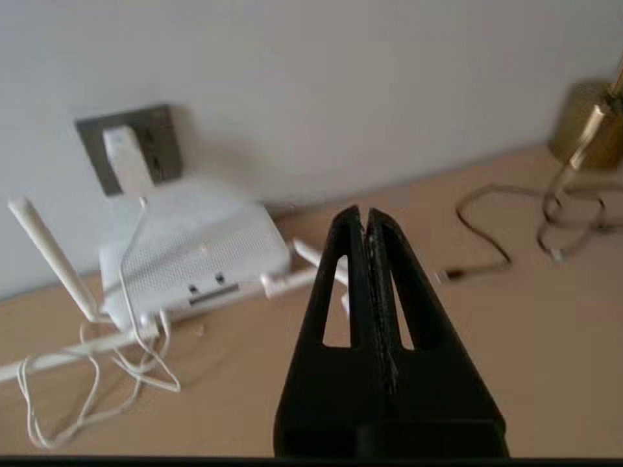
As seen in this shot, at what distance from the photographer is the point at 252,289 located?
1.563ft

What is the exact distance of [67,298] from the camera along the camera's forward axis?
0.49 m

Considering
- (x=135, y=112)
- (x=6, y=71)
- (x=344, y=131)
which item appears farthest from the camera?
(x=344, y=131)

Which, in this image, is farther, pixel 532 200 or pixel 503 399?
pixel 532 200

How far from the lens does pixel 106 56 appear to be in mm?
390

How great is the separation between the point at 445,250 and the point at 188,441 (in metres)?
0.36

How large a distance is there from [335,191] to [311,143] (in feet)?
0.31

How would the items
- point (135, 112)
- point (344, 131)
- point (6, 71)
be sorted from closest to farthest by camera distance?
point (6, 71) < point (135, 112) < point (344, 131)

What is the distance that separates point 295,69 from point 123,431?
1.321 ft

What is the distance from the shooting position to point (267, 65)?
455 mm

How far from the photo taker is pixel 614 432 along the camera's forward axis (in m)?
0.36

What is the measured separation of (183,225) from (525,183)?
0.51 metres

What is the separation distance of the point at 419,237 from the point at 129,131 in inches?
14.39

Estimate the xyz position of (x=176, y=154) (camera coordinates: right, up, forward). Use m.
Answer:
(-0.149, 0.088, 0.475)

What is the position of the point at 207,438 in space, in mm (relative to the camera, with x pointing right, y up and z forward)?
(-92, -184, 376)

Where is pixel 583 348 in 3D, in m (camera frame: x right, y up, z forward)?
(0.286, -0.121, 0.429)

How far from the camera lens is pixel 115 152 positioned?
40.6 centimetres

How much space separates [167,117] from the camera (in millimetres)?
446

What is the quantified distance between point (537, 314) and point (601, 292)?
3.69 inches

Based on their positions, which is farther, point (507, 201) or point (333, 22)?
point (507, 201)

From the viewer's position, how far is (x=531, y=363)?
16.44 inches

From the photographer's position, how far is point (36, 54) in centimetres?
36.9
